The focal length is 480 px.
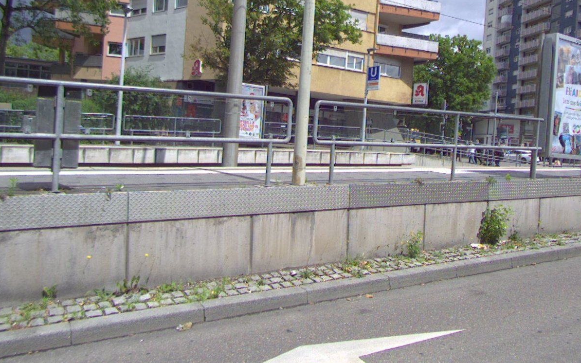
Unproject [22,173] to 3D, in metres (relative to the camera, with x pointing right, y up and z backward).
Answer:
(-2.71, 0.08, -4.88)

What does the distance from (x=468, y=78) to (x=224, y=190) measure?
4267 cm

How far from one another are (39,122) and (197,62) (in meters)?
25.9

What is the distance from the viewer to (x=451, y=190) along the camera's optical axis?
6.31 metres

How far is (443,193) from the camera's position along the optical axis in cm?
619

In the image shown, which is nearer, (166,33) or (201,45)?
(201,45)

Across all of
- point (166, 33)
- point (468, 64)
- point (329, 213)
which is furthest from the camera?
point (468, 64)

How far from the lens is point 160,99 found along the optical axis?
79.3 feet

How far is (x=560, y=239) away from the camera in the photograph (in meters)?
6.89

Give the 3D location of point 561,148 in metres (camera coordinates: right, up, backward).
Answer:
(4.32, 0.52, -7.59)

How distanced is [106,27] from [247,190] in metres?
33.1

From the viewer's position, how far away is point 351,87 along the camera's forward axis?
3251 cm

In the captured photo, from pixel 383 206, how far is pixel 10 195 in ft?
12.5

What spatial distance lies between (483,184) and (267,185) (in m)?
3.35

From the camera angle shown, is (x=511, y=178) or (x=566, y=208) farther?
(x=566, y=208)

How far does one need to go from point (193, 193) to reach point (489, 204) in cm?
427

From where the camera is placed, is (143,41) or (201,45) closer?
(201,45)

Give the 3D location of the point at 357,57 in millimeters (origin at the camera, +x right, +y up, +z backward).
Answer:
(4711, 8349, -32927)

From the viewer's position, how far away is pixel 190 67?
29134 mm

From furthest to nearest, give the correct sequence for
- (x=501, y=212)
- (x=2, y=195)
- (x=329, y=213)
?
(x=501, y=212)
(x=329, y=213)
(x=2, y=195)

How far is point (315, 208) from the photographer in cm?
521

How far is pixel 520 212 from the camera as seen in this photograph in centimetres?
709

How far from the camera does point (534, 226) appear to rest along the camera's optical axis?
23.8 feet
